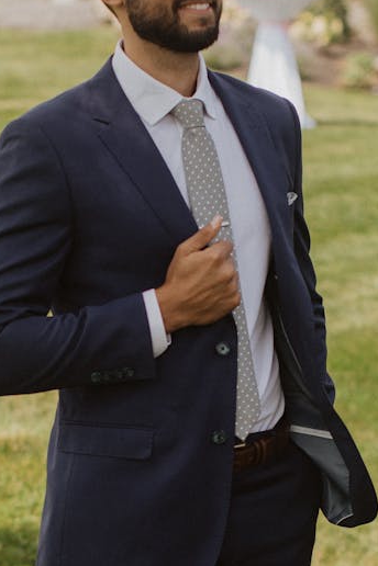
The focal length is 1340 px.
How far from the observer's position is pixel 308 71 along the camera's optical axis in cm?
1984

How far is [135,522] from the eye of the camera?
257cm

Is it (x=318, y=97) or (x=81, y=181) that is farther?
(x=318, y=97)

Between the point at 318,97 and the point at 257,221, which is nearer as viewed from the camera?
the point at 257,221

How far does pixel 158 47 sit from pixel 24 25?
846 inches

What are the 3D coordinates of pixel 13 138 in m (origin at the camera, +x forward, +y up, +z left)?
(2.54, 0.27, 0.33)

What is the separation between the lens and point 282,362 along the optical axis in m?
2.79

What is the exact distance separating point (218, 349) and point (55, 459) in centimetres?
41

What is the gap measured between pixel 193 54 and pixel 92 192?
1.10ft

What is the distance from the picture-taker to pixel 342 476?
108 inches

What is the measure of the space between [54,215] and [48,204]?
0.9 inches

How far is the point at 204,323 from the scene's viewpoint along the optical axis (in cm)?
254

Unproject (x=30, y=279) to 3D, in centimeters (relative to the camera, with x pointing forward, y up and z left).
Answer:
(251, 1, 30)

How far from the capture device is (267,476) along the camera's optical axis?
2.70m

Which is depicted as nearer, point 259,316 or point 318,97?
point 259,316

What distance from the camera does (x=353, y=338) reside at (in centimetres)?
825

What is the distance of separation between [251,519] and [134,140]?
0.78 metres

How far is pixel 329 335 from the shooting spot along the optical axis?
825cm

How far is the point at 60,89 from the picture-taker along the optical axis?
16803mm

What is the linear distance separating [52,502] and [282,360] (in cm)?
56

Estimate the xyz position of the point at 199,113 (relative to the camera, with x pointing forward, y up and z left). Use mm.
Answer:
(2657, 330, -20)

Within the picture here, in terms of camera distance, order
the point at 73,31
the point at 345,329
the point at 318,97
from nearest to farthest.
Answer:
1. the point at 345,329
2. the point at 318,97
3. the point at 73,31

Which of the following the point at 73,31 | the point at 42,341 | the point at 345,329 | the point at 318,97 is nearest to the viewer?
the point at 42,341
